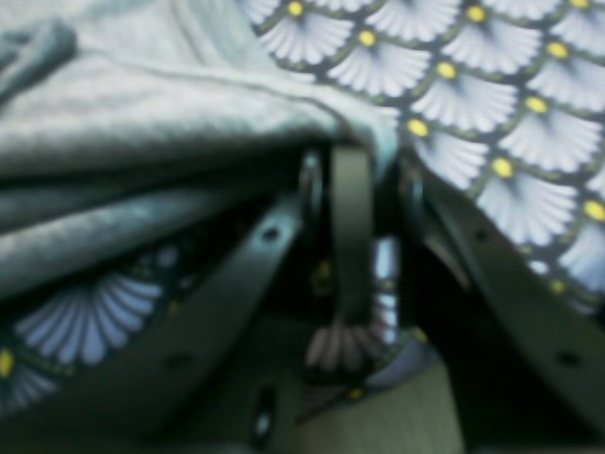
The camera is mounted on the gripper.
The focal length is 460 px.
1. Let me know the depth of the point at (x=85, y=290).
0.121 m
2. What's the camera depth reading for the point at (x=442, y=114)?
0.141 m
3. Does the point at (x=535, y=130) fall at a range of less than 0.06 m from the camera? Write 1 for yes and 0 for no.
0
